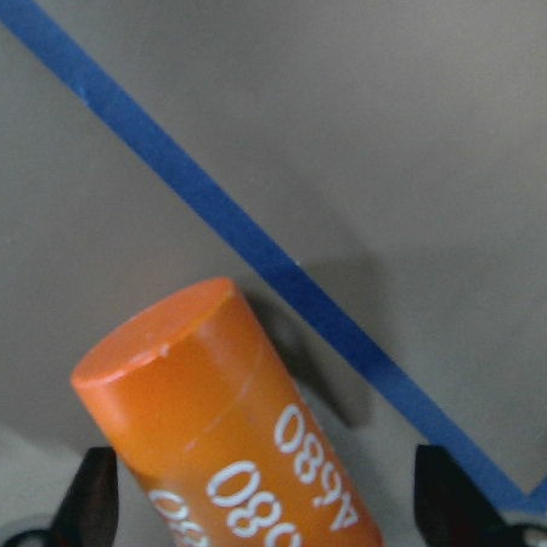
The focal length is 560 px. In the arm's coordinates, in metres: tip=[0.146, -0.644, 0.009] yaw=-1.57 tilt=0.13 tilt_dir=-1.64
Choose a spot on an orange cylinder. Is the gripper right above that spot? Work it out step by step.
Orange cylinder: at (223, 449)
Where the gripper would land: (269, 459)
Offset right in the picture: about -0.018 m
Offset up in the picture: about 0.021 m
Picture right, in the arm's axes = (cos(yaw), sin(yaw)) = (cos(-1.57), sin(-1.57)) = (0.001, -1.000)
Picture up, in the arm's axes = (-sin(yaw), cos(yaw)) = (1.000, 0.001)
Move = offset right * picture right + offset up * picture up = -0.018 * (0.001, -1.000) + 0.021 * (1.000, 0.001) = (0.021, 0.018) m
New position = tip + move = (0.146, -0.644) + (0.021, 0.018) = (0.167, -0.626) m
Length of the move = sqrt(0.021^2 + 0.018^2) = 0.028 m
Lined up (within 0.02 m)? 0.028 >= 0.02, so no
